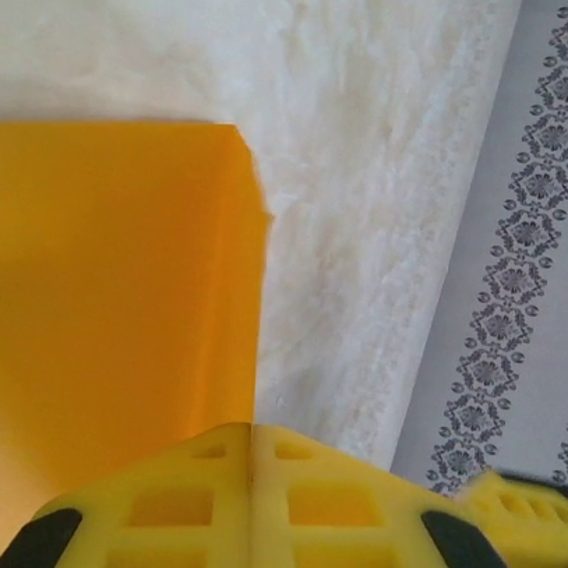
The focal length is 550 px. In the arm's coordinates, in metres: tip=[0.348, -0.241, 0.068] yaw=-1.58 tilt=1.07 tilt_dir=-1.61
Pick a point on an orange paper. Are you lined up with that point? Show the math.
Orange paper: at (39, 288)
Where the gripper would land if lowered vertically: (41, 361)
Offset right in the picture ≈ 0.004 m
Offset up in the picture ≈ 0.016 m
Picture right, in the arm's axes = (cos(yaw), sin(yaw)) = (cos(-1.58), sin(-1.58)) = (-0.009, -1.000)
Picture up, in the arm's axes = (-sin(yaw), cos(yaw)) = (1.000, -0.009)
Move = offset right · picture right + offset up · picture up = 0.004 · (-0.009, -1.000) + 0.016 · (1.000, -0.009) = (0.016, -0.004) m
Target = tip + move = (0.348, -0.241) + (0.016, -0.004) = (0.364, -0.245) m
Distance to move = √(0.016² + (-0.004)²) = 0.016 m
Lined up (within 0.02 m)? 0.016 < 0.02, so yes
